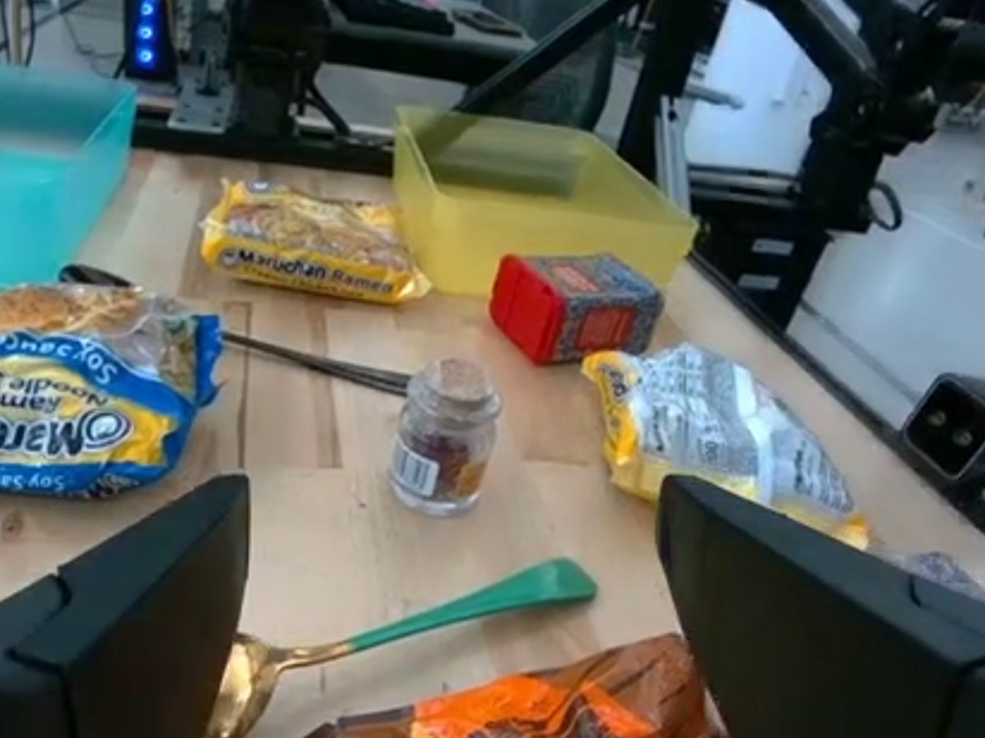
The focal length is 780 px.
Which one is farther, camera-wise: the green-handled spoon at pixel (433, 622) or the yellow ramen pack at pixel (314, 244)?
the yellow ramen pack
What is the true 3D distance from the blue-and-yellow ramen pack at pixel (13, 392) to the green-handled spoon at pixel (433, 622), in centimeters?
18.4 centimeters
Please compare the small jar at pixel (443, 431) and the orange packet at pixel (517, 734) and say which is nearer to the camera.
the orange packet
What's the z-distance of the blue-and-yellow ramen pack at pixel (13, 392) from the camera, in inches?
11.9 inches
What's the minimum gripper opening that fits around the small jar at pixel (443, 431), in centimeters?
3.9 centimeters
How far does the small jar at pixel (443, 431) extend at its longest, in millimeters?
66 millimeters
